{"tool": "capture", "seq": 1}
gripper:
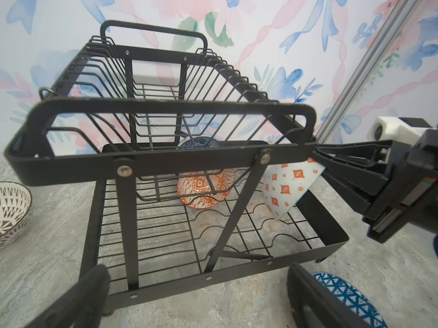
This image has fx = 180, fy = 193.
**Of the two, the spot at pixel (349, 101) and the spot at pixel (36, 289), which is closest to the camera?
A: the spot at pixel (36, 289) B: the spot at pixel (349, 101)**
A

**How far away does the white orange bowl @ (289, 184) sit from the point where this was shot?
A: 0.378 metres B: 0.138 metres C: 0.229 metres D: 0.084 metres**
C

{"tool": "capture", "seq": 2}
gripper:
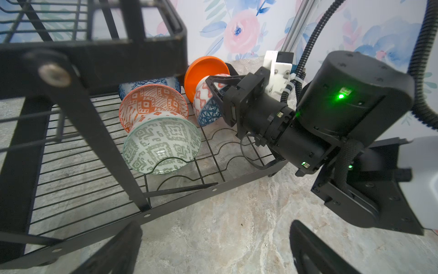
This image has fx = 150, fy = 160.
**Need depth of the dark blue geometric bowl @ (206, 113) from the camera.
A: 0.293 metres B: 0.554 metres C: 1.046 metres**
A

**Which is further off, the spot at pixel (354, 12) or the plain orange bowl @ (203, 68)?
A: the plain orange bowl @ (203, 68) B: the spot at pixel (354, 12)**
B

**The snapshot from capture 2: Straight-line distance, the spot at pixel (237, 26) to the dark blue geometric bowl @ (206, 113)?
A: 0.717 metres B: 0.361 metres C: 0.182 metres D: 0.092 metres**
B

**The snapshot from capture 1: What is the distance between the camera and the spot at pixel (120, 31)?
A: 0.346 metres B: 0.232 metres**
A

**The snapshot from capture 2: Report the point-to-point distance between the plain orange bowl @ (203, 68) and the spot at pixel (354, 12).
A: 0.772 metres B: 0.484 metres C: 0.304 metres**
B

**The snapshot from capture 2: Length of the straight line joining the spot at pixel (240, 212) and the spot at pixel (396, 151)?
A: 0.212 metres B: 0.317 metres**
A

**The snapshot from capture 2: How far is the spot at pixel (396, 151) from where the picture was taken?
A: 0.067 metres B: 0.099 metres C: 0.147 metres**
C

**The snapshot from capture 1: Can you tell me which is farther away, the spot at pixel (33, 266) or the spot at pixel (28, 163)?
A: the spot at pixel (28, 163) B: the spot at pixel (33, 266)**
B

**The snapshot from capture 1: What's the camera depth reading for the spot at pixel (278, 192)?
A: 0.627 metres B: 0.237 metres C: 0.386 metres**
B

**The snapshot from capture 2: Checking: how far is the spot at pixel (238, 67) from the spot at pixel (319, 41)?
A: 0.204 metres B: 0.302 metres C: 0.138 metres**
B

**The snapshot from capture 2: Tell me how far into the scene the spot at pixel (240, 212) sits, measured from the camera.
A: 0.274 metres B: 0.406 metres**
A

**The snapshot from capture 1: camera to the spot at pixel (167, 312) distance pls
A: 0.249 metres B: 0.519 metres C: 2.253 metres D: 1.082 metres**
A

